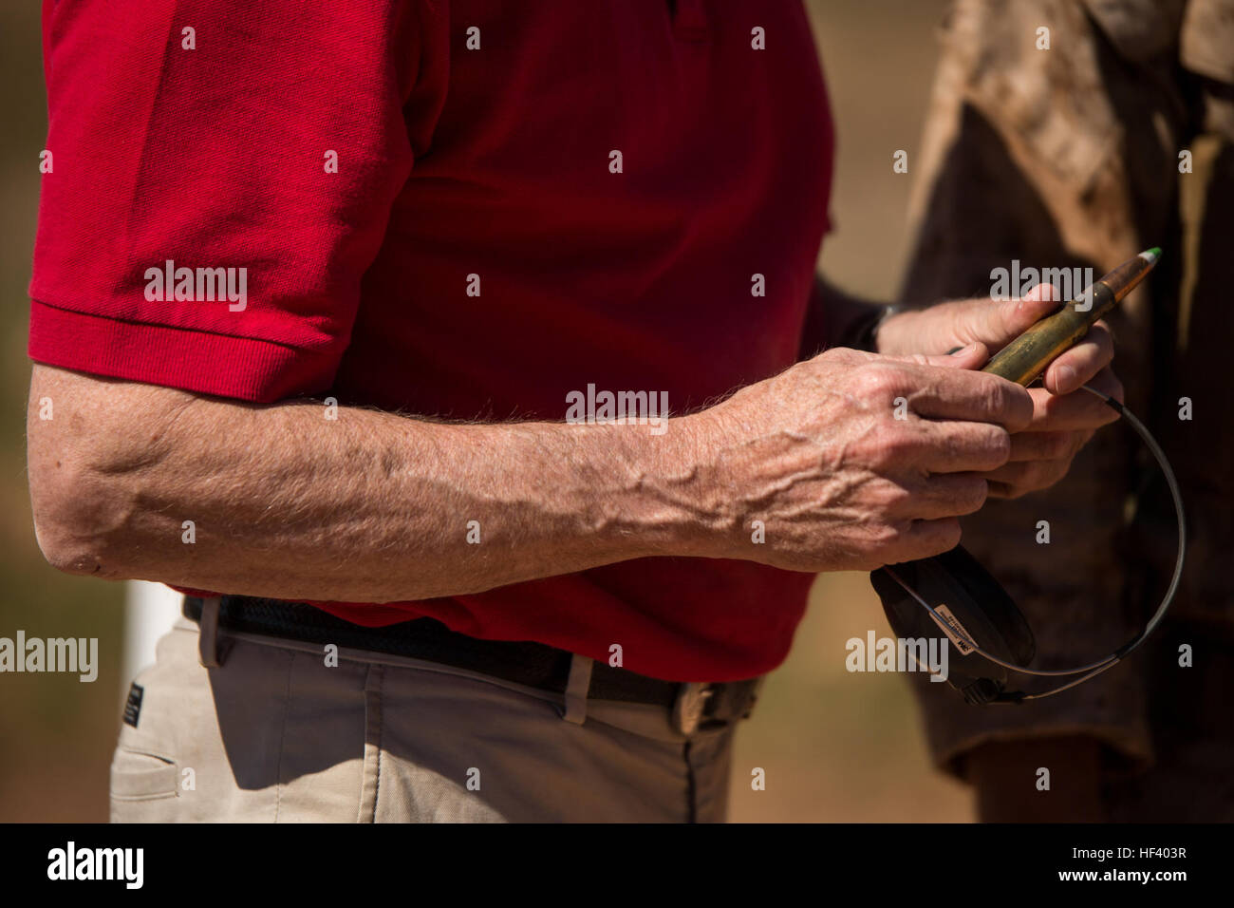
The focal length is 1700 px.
distance between the khaki trousers located at [393, 743] and the black woven belt located at [480, 655] ... 5 cm
the black woven belt located at [480, 655] depth ... 75 cm
camera depth of the khaki trousers located at [393, 743] ... 74 cm
